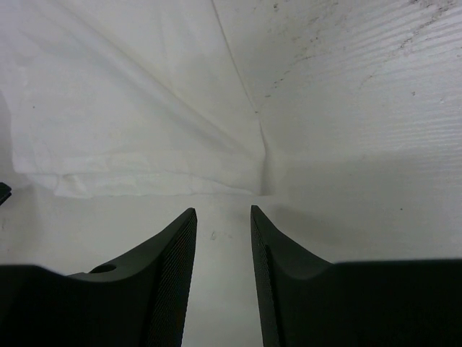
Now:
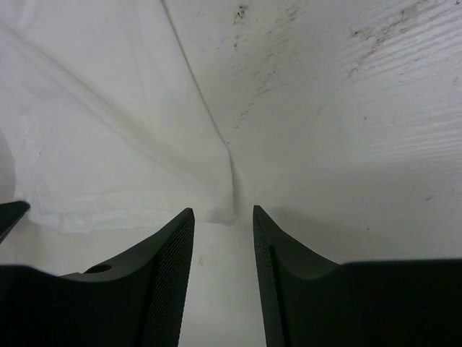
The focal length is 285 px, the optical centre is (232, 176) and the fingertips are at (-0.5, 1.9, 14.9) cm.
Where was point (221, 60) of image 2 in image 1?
[257, 21]
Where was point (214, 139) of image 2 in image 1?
[242, 106]
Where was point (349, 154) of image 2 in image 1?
[391, 130]
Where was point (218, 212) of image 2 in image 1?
[243, 182]
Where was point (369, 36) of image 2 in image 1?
[430, 4]
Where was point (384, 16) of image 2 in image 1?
out of view
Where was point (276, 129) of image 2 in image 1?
[312, 100]
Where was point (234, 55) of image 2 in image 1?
[273, 17]
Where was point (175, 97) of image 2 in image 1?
[202, 57]
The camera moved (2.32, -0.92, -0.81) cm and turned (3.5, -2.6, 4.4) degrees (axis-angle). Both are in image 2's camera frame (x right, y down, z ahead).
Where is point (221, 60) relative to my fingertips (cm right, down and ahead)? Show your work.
Same point in image 1: (257, 21)
Lens distortion: small
Corrected for the turn = (257, 21) rotated by (-3.5, 2.6, -4.4) degrees = (258, 40)
Parallax in x = 258 − 221 = 37 px
Pixels from centre = 258 − 232 = 26 px
Depth = (focal length × move right − pixels from centre × move ahead) / parallax = (285 × 2.32 − 26 × (-0.81)) / 37 = (661.2 − (-21.06)) / 37 = 682.26 / 37 = 18.4 cm
Right of the camera = (x − centre x) × depth / focal length = (221 − 232) × 18.4 / 285 = -0.7 cm
Down from the camera = (y − centre y) × depth / focal length = (60 − 176) × 18.4 / 285 = -7.5 cm
Offset = (right, down, depth) − fingertips = (-0.7, -7.5, 18.4) − (-0.5, 1.9, 14.9) = (-0.2, -9.4, 3.5) cm
Between the fingers? no
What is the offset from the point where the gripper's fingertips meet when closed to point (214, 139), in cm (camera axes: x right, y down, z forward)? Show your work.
Same point in image 1: (242, 106)
Lens distortion: small
Corrected for the turn = (242, 106) rotated by (-3.5, 2.6, -4.4) degrees = (250, 123)
Parallax in x = 250 − 214 = 36 px
Pixels from centre = 250 − 232 = 18 px
Depth = (focal length × move right − pixels from centre × move ahead) / parallax = (285 × 2.32 − 18 × (-0.81)) / 36 = (661.2 − (-14.58)) / 36 = 675.78 / 36 = 18.8 cm
Right of the camera = (x − centre x) × depth / focal length = (214 − 232) × 18.8 / 285 = -1.2 cm
Down from the camera = (y − centre y) × depth / focal length = (139 − 176) × 18.8 / 285 = -2.4 cm
Offset = (right, down, depth) − fingertips = (-1.2, -2.4, 18.8) − (-0.5, 1.9, 14.9) = (-0.7, -4.3, 3.9) cm
Between the fingers? no
